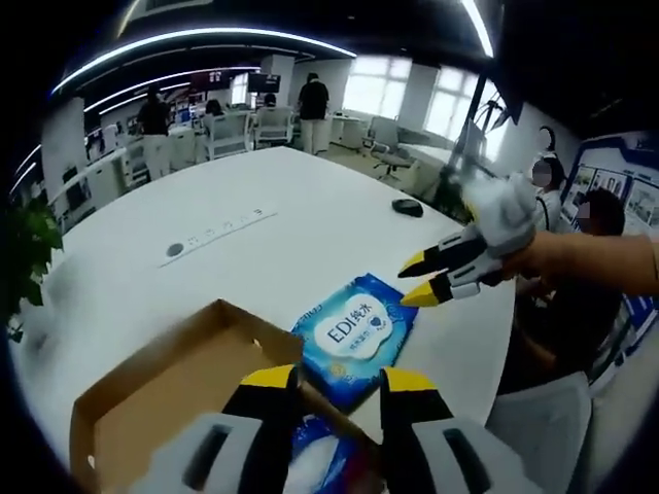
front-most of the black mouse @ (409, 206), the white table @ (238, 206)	The white table.
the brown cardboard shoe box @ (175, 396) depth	0.14 m.
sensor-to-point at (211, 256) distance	0.35 m.
